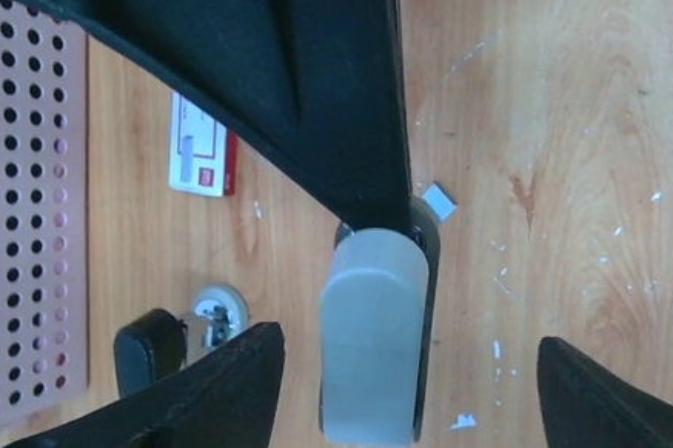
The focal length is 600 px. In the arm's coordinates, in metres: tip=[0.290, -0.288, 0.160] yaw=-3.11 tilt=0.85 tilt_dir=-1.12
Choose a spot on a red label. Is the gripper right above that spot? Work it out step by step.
Red label: pixel (207, 179)
Going straight down, the gripper lands at: (406, 340)
Gap right in the picture ~ -0.183 m
Gap up in the picture ~ 0.042 m
Picture right, in the arm's axes = (cos(yaw), sin(yaw)) = (cos(-3.11), sin(-3.11)) = (-1.000, -0.032)
Picture up, in the arm's axes = (-sin(yaw), cos(yaw)) = (0.032, -1.000)
Move = gap right * picture right + gap up * picture up = -0.183 * (-1.000, -0.032) + 0.042 * (0.032, -1.000) = (0.184, -0.036) m
New position = tip + move = (0.290, -0.288) + (0.184, -0.036) = (0.474, -0.324) m
Distance to move = sqrt(0.184**2 + (-0.036)**2) = 0.187 m
Lined up (within 0.02 m)? 0.187 >= 0.02, so no
